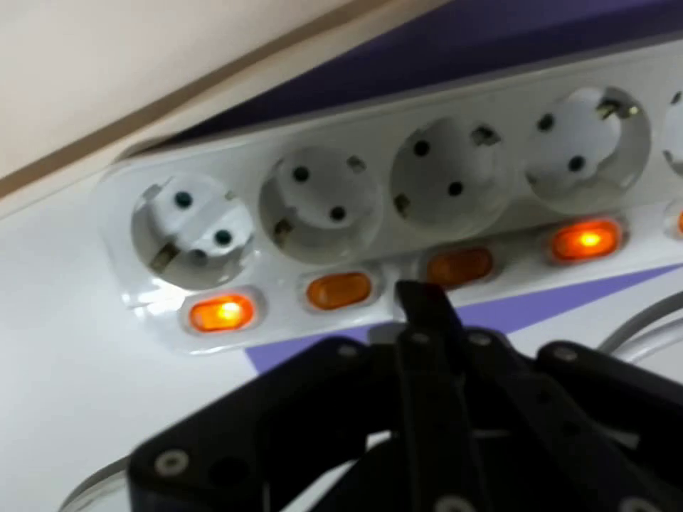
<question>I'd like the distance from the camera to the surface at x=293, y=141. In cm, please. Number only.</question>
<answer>16.0</answer>
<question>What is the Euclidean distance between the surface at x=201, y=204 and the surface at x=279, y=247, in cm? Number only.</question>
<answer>3.3</answer>
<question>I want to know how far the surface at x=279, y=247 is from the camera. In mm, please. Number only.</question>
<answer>173</answer>
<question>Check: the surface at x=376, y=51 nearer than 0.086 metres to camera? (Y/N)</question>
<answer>N</answer>
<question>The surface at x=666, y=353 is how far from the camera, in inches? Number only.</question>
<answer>9.3</answer>
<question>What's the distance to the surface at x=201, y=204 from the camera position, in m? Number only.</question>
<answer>0.182</answer>
